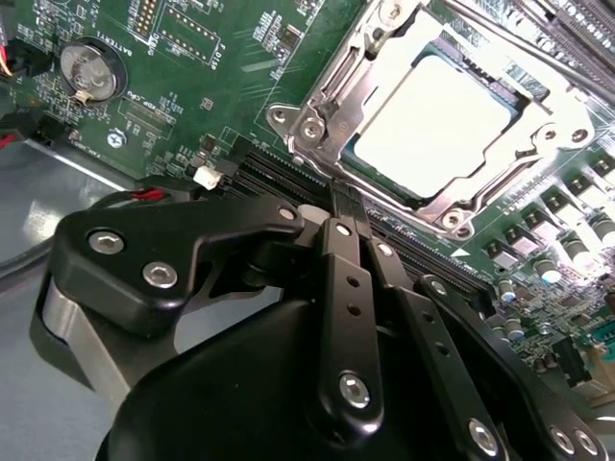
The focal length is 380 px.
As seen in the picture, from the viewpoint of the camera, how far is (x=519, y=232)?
160mm

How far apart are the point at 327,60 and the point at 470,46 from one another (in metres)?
0.046

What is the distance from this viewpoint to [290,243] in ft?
0.364

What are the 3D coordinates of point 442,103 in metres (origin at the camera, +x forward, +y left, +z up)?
(0.126, -0.045, 0.042)

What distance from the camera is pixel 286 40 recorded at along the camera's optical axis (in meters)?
0.127

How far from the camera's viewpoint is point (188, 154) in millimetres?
159

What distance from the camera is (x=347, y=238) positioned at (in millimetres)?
117

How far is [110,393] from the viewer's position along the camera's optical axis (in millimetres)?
65

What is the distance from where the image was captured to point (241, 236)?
98mm

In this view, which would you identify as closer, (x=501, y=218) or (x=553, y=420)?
(x=553, y=420)

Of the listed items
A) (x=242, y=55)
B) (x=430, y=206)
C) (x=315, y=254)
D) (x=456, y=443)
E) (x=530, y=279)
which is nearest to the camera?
(x=456, y=443)

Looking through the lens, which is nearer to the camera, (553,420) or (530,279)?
(553,420)

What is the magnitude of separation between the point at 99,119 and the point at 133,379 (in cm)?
12.7

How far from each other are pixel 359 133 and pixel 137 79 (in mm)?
85

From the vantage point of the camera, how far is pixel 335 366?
0.067 meters

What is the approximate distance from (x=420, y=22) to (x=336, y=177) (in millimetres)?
62

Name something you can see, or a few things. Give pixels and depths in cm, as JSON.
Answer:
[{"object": "cover", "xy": [332, 116], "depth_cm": 13.7}, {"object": "cpu", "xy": [434, 124], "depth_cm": 13.1}]

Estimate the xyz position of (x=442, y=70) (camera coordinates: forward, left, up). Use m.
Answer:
(0.120, -0.043, 0.050)
